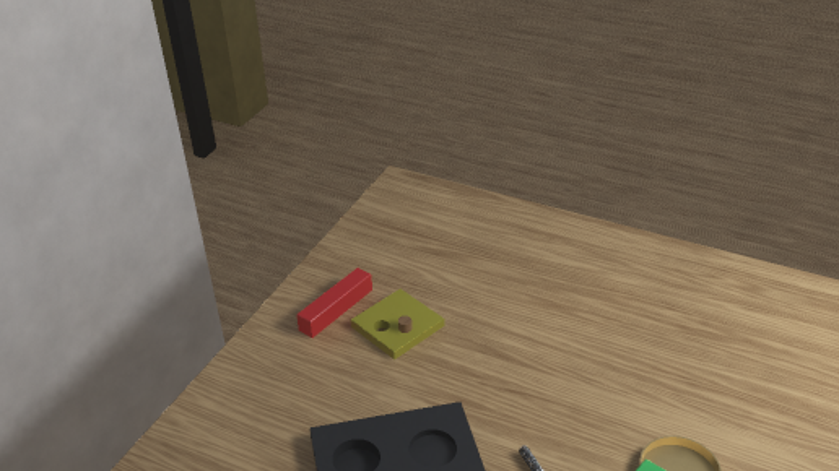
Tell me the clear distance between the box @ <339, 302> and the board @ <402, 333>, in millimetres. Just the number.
17

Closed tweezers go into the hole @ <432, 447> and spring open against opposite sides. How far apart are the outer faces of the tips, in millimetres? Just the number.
37

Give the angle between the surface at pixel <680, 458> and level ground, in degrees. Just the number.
0

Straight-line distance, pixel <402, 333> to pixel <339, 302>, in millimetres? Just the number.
67

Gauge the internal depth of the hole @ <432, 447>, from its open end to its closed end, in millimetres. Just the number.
6

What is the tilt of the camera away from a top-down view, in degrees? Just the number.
52

